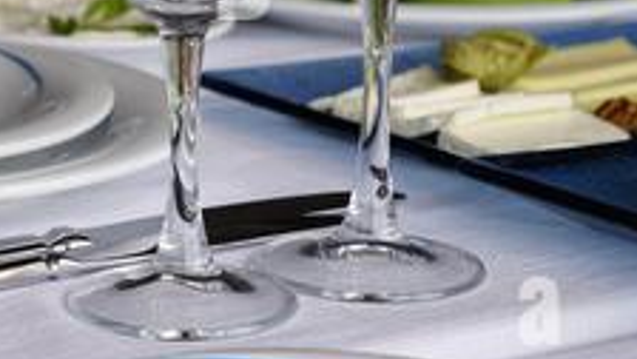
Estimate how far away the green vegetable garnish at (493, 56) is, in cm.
131.7
